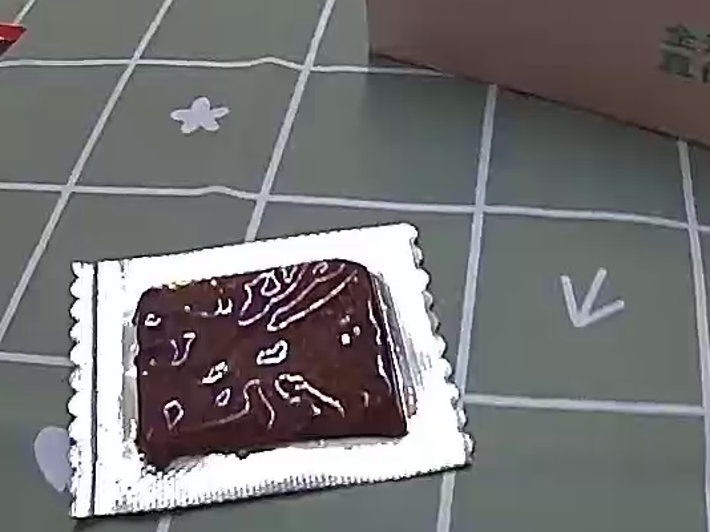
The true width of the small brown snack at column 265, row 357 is 0.05 metres.
